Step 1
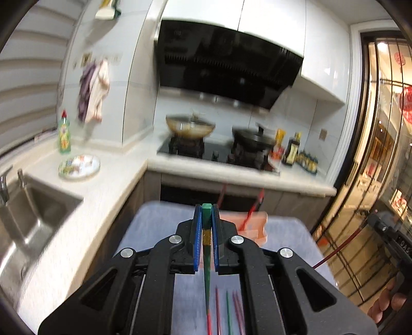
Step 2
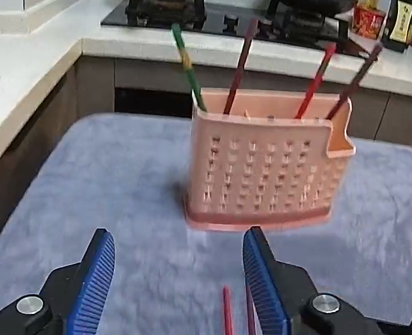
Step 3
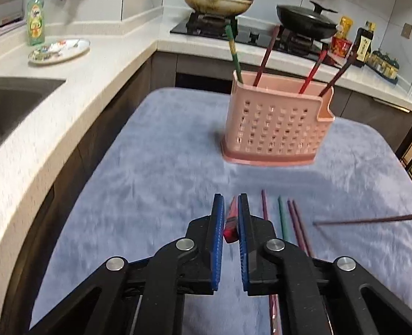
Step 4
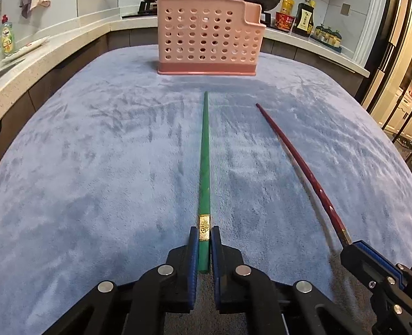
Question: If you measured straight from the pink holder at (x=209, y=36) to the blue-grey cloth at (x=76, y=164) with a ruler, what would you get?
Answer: Around 27cm.

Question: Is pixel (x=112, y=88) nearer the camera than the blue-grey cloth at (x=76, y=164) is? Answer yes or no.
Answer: No.

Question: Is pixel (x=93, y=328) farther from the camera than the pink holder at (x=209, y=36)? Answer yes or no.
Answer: No.

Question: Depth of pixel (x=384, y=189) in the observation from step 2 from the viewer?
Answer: Its depth is about 51cm.

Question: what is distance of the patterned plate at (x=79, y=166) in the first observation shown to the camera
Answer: It's roughly 51cm from the lens.

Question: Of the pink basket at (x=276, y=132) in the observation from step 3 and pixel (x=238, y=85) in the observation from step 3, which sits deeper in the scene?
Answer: Looks like the pink basket at (x=276, y=132) in the observation from step 3.

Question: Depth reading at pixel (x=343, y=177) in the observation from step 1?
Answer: Maybe 90cm.

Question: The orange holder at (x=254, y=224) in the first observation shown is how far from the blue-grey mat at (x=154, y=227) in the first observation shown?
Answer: Around 30cm, point to point.

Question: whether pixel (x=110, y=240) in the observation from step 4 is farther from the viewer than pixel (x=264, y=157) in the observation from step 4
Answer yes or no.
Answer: No.

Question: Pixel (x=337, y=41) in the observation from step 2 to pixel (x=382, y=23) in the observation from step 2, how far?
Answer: I'd say 34cm.

